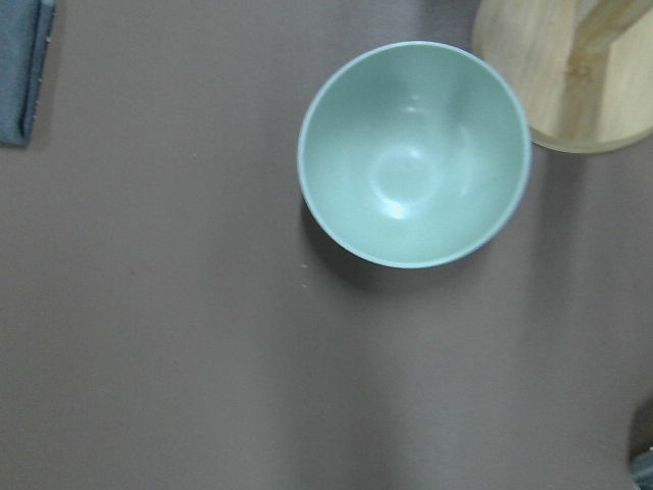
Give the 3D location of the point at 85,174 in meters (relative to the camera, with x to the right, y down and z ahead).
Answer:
(-0.189, -0.054, 0.367)

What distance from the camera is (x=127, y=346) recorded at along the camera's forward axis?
0.364 metres

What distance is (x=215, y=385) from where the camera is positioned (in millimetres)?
356

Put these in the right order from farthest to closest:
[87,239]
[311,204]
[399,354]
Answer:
[87,239] > [399,354] > [311,204]

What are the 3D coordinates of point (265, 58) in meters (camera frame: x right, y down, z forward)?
(-0.046, -0.138, 0.351)

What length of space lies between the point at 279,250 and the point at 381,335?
0.097 m

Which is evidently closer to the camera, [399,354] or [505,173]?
[505,173]

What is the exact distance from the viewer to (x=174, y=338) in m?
0.360

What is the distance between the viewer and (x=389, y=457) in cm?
34.3

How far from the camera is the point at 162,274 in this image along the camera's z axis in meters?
0.360

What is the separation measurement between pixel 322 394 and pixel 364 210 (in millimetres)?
139

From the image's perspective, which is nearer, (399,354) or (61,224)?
(399,354)

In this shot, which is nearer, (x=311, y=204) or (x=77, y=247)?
(x=311, y=204)

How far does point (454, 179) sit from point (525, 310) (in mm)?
106

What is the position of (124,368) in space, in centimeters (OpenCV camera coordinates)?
(-15.7, 9.6, 36.5)

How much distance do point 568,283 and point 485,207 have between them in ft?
0.292

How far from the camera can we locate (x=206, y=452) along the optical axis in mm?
358

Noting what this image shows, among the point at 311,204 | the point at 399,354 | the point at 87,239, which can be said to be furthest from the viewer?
the point at 87,239

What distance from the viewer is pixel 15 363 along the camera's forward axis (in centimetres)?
37.5

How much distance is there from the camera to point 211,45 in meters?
0.356

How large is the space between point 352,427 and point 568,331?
16.7cm

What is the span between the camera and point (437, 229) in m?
0.315

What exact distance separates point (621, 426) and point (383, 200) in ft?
0.738
